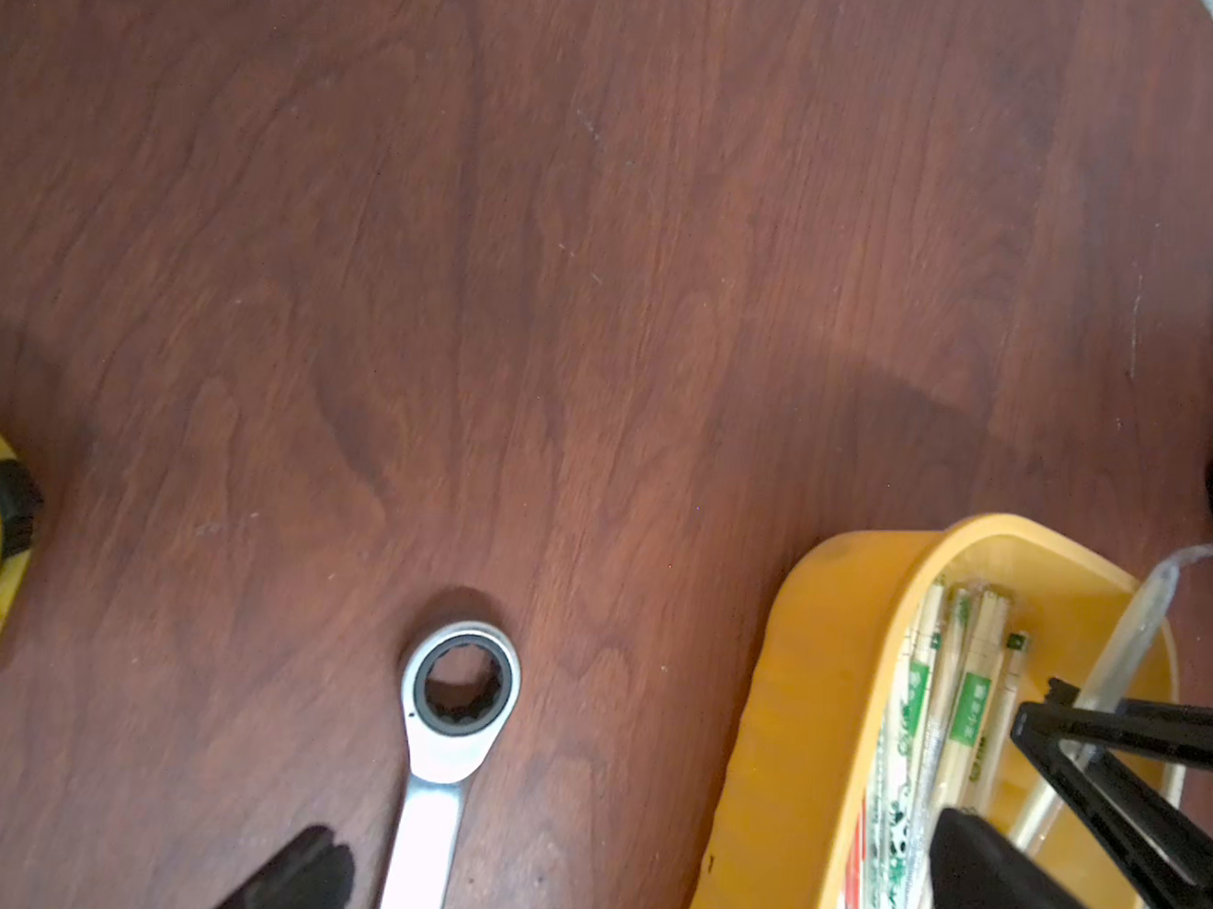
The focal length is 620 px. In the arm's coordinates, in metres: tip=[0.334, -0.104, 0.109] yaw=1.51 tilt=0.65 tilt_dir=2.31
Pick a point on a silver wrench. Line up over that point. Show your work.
Silver wrench: at (446, 712)
Going straight down, the gripper lands at: (508, 669)
Error right in the image ≈ -0.015 m
Error up in the image ≈ -0.010 m
Image right, in the arm's axes = (cos(yaw), sin(yaw)) = (cos(1.51), sin(1.51)) = (0.061, 0.998)
Image up, in the arm's axes = (-sin(yaw), cos(yaw)) = (-0.998, 0.061)
Move = error right × image right + error up × image up = -0.015 × (0.061, 0.998) + (-0.010) × (-0.998, 0.061) = (0.009, -0.016) m
New position = tip + move = (0.334, -0.104) + (0.009, -0.016) = (0.343, -0.120) m
Length of the move = √(0.009² + (-0.016)²) = 0.018 m
Lined up before the move (within 0.02 m)? 0.018 < 0.02, so yes
